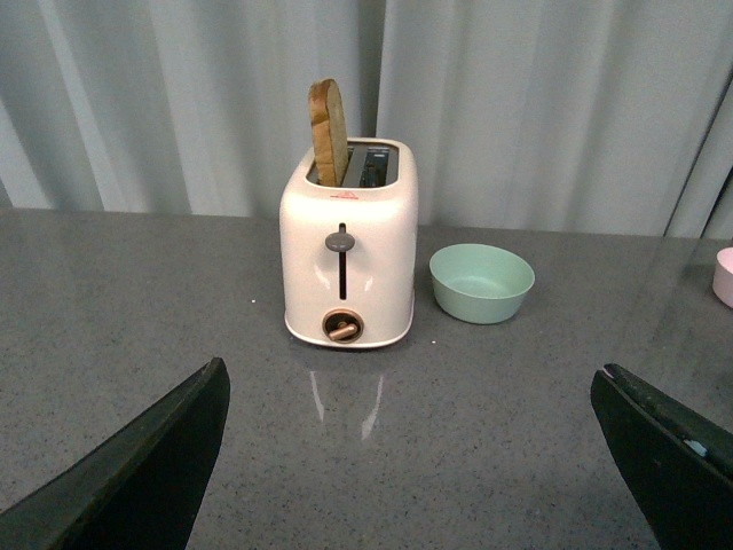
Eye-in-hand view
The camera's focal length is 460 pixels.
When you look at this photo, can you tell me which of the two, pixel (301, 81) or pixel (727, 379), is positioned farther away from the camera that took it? Pixel (301, 81)
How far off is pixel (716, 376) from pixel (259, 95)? 651 millimeters
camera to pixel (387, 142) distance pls 549 millimeters
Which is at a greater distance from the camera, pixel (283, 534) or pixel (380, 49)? Pixel (380, 49)
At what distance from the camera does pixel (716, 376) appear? 451 millimeters
